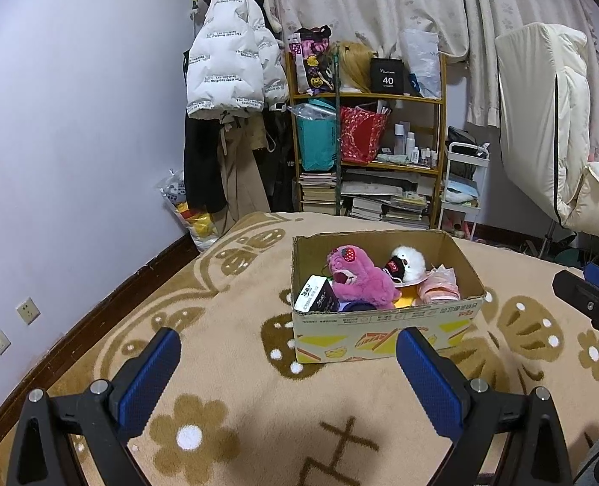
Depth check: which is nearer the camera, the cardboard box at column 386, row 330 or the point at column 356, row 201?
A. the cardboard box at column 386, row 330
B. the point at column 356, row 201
A
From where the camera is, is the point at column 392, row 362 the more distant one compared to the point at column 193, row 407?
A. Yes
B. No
A
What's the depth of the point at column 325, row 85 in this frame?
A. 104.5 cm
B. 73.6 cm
A
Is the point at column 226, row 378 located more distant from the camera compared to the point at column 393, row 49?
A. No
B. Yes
A
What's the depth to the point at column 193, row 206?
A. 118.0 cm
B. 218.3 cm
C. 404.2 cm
A
